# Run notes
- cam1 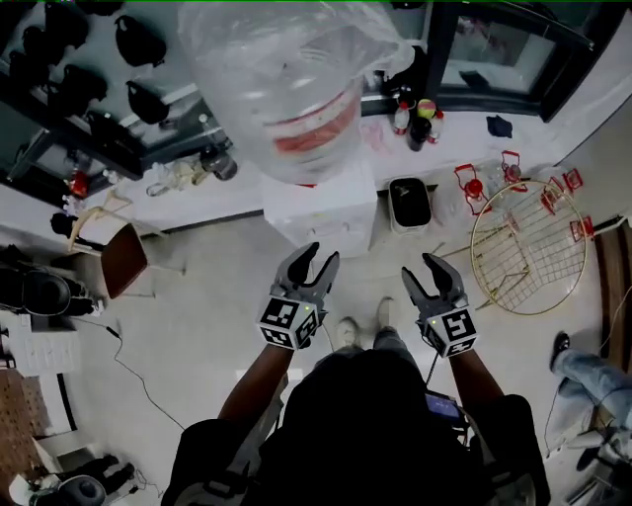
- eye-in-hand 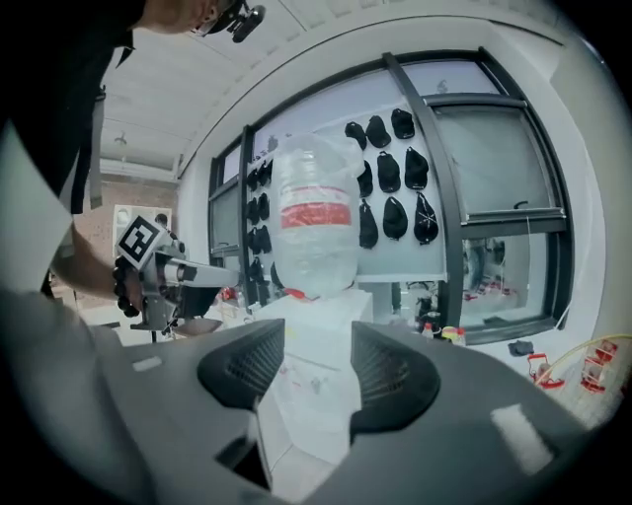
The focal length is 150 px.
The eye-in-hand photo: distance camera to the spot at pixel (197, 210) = 1.784 m
